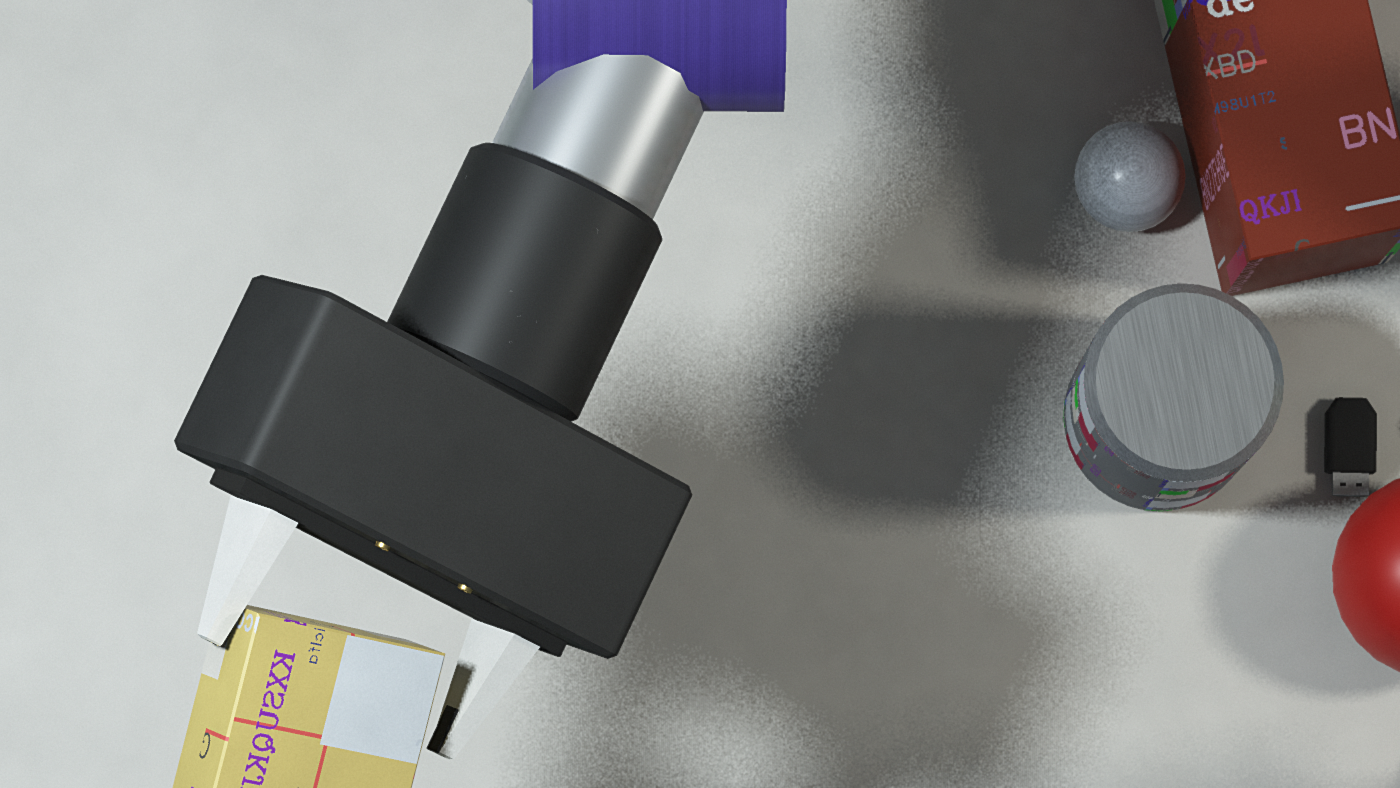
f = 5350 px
depth from camera for the plug at (x=1350, y=445)
In m, please.
=> 2.07 m
Compute the norm of the vector from the plug at (x=1350, y=445) to the spot at (x=36, y=389). In m, please.
=> 0.51 m
What is the depth value of the ball at (x=1129, y=176)? In m, please.
=> 2.05 m
The spot at (x=1357, y=433) — depth? In m, please.
=> 2.07 m
what is distance between the can at (x=1173, y=397) and the spot at (x=1339, y=540)
In m, please.
=> 0.11 m
Give me the range from the camera to the can at (x=1173, y=397). In m, please.
=> 1.97 m
The spot at (x=71, y=720) is how far from the ball at (x=1129, y=176)? In m, please.
=> 0.46 m
State how much farther from the camera the spot at (x=1387, y=554) is than the spot at (x=742, y=48). In m, please.
=> 0.27 m
